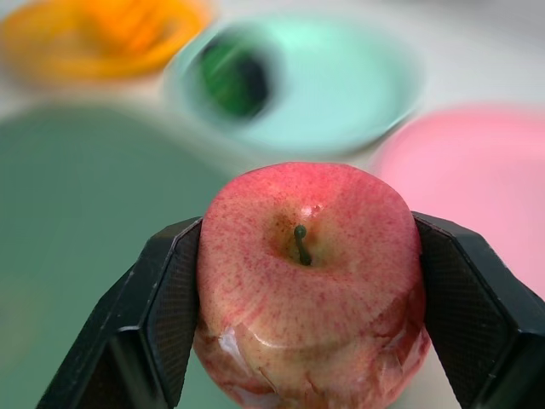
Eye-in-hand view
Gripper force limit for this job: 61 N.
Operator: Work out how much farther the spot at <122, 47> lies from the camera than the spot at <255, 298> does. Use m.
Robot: By about 0.241 m.
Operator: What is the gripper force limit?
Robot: 61 N
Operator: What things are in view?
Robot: An apple, black gripper fingers, a few colored plates or dishes, a dark green and black round object, and something orange are in view.
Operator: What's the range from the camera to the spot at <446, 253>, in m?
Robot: 0.073 m.
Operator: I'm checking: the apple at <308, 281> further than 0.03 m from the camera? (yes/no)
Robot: yes
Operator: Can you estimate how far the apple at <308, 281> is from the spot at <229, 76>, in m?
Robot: Estimated: 0.194 m.
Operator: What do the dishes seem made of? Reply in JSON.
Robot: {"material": "plastic"}
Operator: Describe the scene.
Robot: A gripper with two black fingers holds a red and yellowish apple close to the camera. Behind it, blurred plates or dishes in green, mint, pink and orange sit on a pale surface. The mint one holds a dark green and black object, and something orange rests on the orange one.
